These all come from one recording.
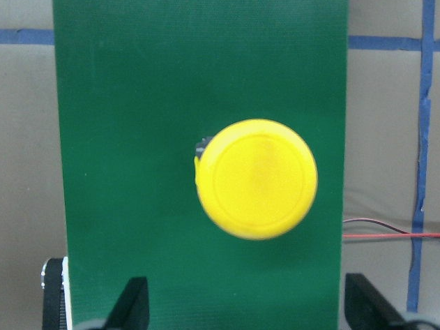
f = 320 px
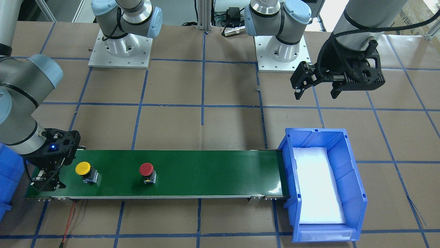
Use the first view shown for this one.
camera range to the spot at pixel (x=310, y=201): 14.4 cm
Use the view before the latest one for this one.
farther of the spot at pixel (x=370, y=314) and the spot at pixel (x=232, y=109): the spot at pixel (x=232, y=109)
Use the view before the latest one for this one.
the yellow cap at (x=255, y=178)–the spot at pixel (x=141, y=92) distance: 7.5 cm
